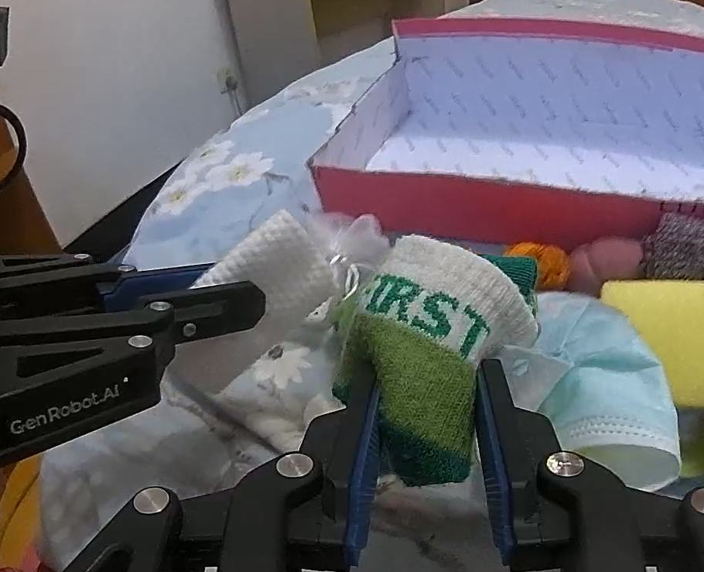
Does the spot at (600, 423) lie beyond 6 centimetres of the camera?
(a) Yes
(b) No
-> a
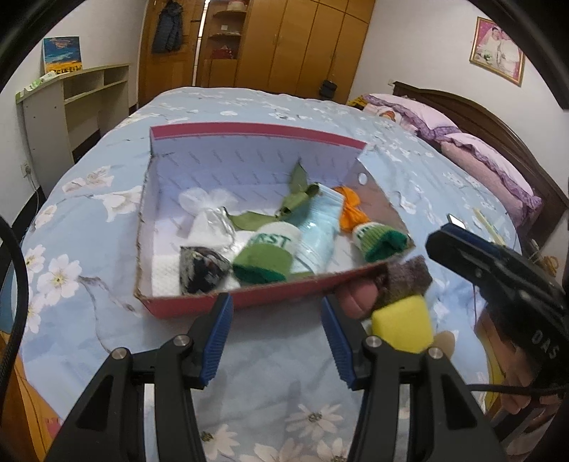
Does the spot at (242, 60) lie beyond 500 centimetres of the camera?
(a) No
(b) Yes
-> a
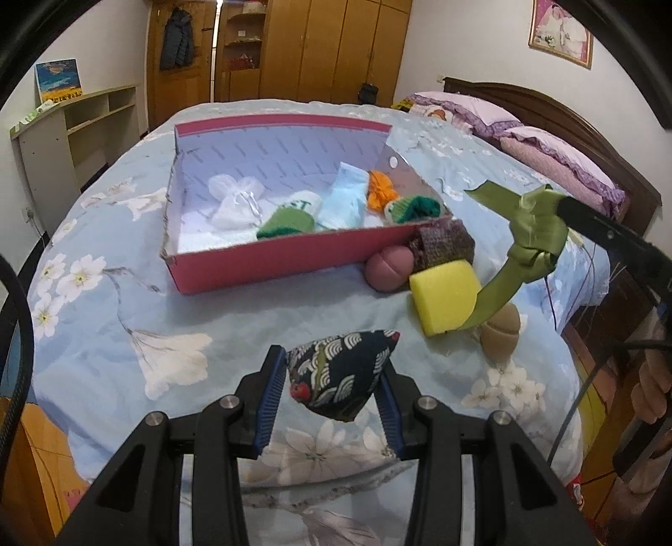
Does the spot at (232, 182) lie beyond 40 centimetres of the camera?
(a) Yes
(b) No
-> b
